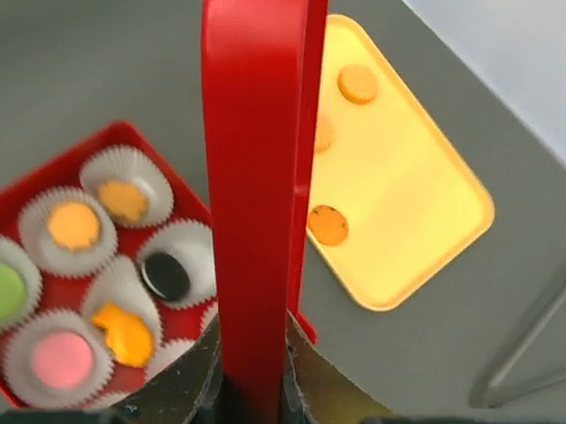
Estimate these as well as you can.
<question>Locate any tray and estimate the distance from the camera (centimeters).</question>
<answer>405,198, 54 cm</answer>
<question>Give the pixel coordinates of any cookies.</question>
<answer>71,225</answer>
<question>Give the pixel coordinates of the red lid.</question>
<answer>257,136</answer>
